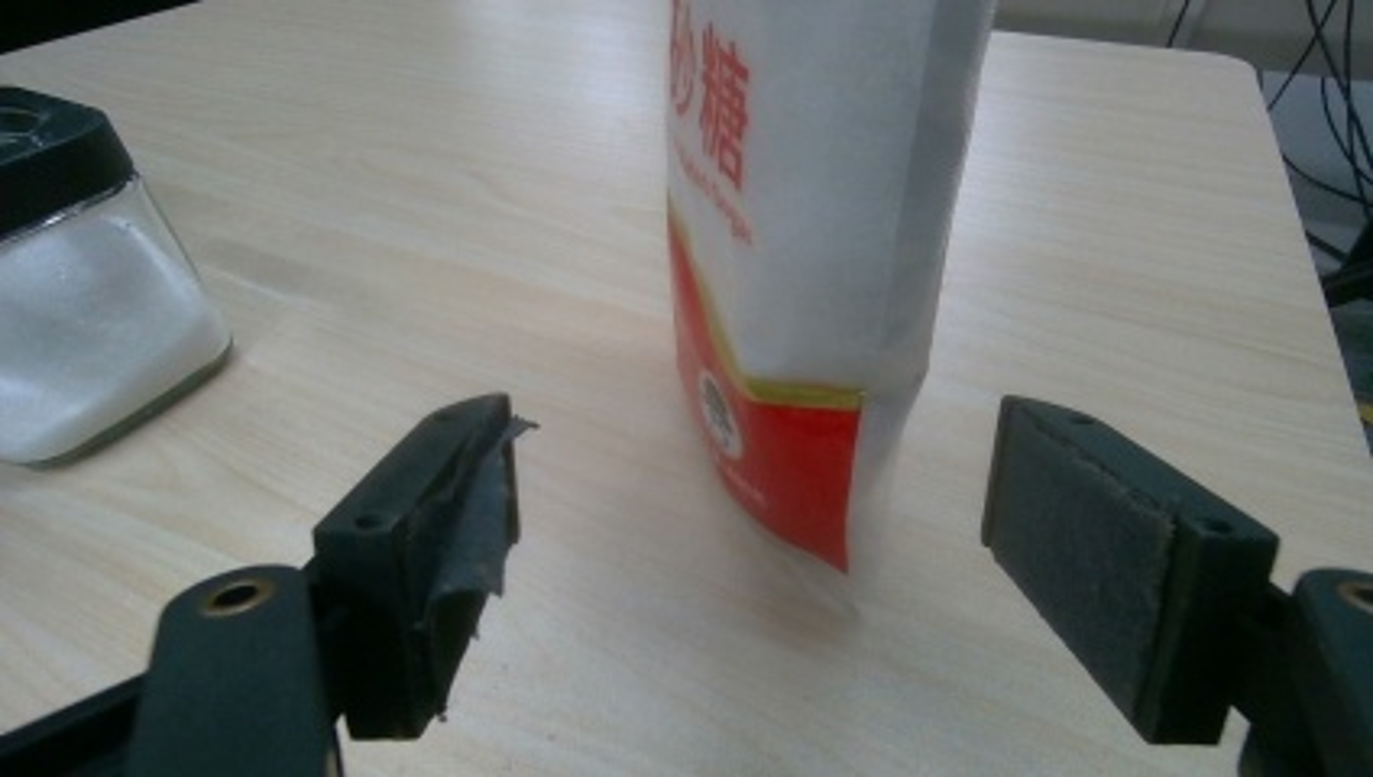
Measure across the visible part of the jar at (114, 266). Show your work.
Real span ≈ 8.8 cm
Edges: (114, 131), (114, 432)
Span in pixels = 432 - 131 = 301 px
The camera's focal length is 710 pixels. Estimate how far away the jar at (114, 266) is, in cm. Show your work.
Distance = focal length * real span / span in pixels = 710 * 8.8 / 301 = 20.8 cm
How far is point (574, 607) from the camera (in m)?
0.171
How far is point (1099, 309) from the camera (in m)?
0.258
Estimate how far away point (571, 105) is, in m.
0.411
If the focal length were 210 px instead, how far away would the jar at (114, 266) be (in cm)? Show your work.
Distance = focal length * real span / span in pixels = 210 * 8.8 / 301 = 6.1 cm
